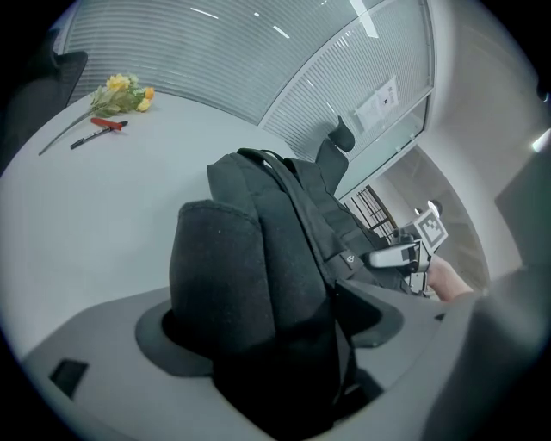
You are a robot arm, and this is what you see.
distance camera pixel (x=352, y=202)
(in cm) 247.5 centimetres
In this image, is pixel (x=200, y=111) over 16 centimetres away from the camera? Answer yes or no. Yes
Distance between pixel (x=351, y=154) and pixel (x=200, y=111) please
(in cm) 140.2 centimetres
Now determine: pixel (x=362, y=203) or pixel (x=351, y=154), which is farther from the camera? Pixel (x=362, y=203)
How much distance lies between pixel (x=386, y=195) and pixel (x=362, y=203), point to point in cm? 221.1 centimetres
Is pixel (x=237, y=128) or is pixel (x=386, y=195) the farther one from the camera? Pixel (x=386, y=195)
